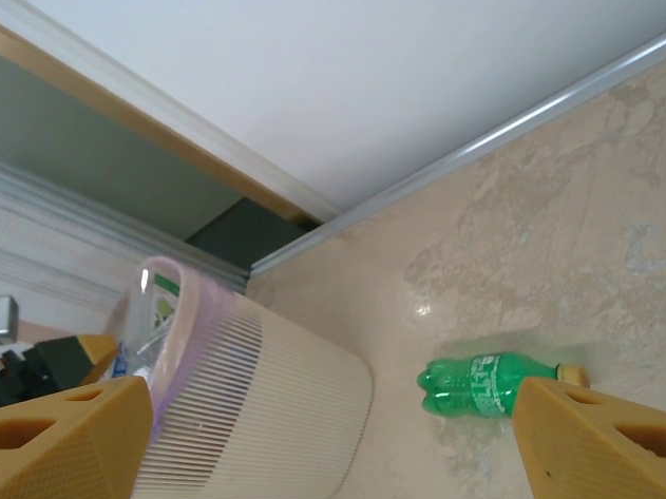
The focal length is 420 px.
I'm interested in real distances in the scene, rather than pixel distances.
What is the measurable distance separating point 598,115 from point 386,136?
0.31 metres

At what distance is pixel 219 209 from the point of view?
2.87 metres

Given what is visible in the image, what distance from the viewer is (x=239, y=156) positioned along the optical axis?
78.1 cm

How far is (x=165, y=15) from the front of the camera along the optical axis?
55.5 centimetres

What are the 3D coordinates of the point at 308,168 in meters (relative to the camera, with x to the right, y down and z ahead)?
(-0.047, -0.156, 0.795)

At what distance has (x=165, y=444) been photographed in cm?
36.8

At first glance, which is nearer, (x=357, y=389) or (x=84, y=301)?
(x=357, y=389)

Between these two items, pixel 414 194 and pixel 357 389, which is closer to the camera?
pixel 357 389

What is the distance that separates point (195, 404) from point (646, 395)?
0.39 meters

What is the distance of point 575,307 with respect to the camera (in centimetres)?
42.1

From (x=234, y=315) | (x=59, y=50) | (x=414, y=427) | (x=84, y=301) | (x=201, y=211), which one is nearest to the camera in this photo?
(x=234, y=315)

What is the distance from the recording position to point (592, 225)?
44.3cm

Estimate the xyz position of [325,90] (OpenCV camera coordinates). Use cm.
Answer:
(-1.1, -24.6, 63.9)

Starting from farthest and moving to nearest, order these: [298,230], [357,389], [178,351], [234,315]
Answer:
[298,230], [357,389], [234,315], [178,351]

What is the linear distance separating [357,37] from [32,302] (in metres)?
0.69

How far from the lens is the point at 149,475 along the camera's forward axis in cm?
36.7

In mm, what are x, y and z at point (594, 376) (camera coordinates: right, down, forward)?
(242, 117, 384)

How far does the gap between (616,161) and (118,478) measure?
53.1cm

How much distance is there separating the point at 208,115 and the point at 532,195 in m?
0.52

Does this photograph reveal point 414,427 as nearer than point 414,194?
Yes

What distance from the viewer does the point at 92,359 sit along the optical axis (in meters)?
0.41

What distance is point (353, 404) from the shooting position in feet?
1.72

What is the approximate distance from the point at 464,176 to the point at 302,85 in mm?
281
